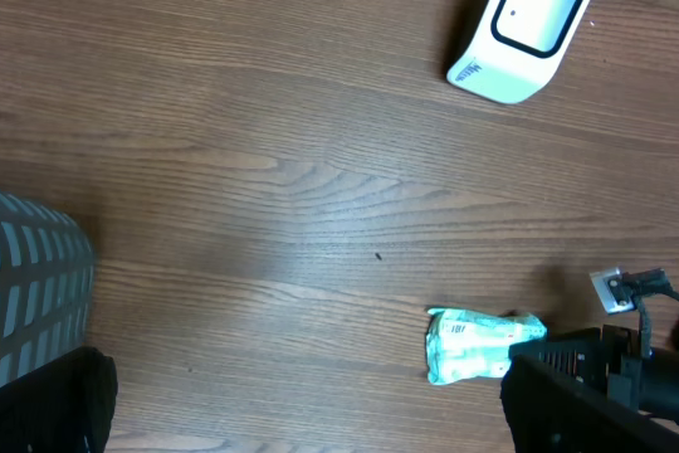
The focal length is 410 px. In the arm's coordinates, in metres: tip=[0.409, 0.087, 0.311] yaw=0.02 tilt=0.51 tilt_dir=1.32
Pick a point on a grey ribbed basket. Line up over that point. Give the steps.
Grey ribbed basket: at (14, 312)
Spot straight below the gripper: (257, 270)
Gap right in the picture ≈ -0.133 m
Gap up in the picture ≈ -0.009 m
Picture right, in the arm's axes = (cos(yaw), sin(yaw)) = (cos(0.02), sin(0.02)) = (1.000, 0.020)
Picture up, in the arm's axes = (-sin(yaw), cos(yaw)) = (-0.020, 1.000)
Move = gap right * picture right + gap up * picture up = -0.133 * (1.000, 0.020) + (-0.009) * (-0.020, 1.000) = (-0.133, -0.012) m
Target = tip + move = (0.409, 0.087) + (-0.133, -0.012) = (0.276, 0.075) m
Length of the move = sqrt((-0.133)^2 + (-0.012)^2) = 0.134 m
Lined up already (within 0.02 m)? 0.134 >= 0.02, so no
